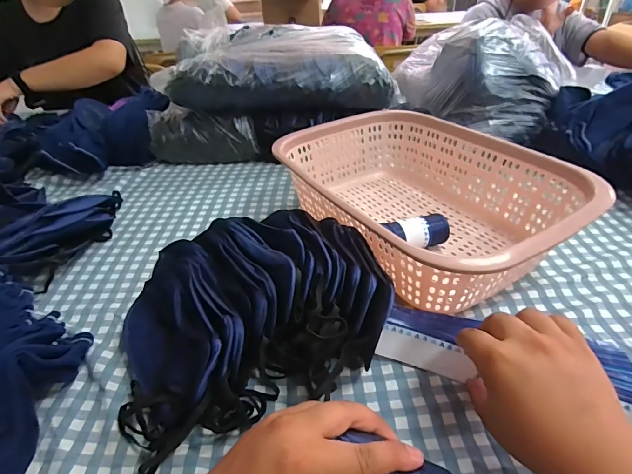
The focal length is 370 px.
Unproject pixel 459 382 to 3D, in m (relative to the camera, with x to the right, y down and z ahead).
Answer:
(0.130, 0.131, 0.331)

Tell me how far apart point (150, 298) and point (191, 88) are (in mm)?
412

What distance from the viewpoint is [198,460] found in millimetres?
287

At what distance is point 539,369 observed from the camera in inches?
9.22

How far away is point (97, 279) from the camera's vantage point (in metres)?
0.474

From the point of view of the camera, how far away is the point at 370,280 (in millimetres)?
328

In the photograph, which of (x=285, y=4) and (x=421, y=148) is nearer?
(x=421, y=148)

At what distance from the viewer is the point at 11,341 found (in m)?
0.307

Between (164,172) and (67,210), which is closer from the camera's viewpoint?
(67,210)

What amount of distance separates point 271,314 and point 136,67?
1260 millimetres

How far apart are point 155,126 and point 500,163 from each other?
604 millimetres

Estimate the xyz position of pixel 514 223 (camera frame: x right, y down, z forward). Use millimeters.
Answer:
(270, -18, 502)

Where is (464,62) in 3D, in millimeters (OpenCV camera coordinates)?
(265, -311, 660)

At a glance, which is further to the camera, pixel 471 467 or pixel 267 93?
pixel 267 93

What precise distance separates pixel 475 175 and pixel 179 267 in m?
0.426

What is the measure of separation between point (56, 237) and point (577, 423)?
541mm

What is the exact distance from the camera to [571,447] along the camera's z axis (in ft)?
0.685

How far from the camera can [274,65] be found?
67.0cm

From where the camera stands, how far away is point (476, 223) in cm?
52.2

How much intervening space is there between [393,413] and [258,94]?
0.569 m

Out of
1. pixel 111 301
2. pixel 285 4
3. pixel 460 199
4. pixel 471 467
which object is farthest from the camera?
pixel 285 4

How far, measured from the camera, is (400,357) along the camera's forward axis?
13.78 inches

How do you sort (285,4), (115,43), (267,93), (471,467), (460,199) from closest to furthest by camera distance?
(471,467) < (460,199) < (267,93) < (115,43) < (285,4)
